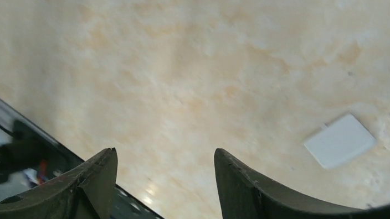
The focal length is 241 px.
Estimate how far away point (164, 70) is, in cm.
31.4
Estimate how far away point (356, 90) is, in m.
0.212
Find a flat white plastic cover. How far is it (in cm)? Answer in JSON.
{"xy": [340, 141], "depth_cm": 22.3}
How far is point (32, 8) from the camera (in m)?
0.444
